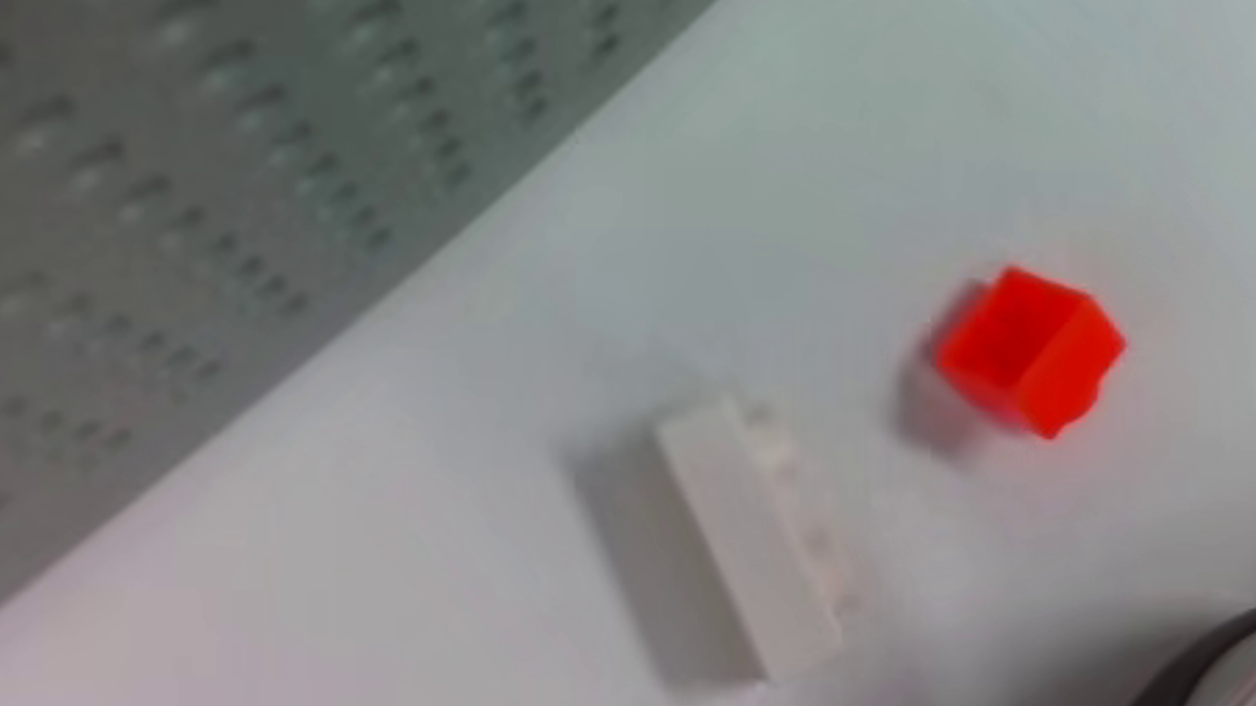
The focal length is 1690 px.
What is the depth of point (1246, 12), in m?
0.225
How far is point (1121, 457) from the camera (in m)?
0.208
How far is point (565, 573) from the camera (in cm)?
20.0
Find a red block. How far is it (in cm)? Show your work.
Location: (1035, 348)
Endpoints: (966, 315), (1098, 385)
Size in the image = √((1098 - 966)² + (385 - 315)²) = 149 px
Actual size ≈ 1.8 cm
Distance from the camera = focal length × actual size / size in the image = 1690 × 1.8 / 149 = 20.4 cm
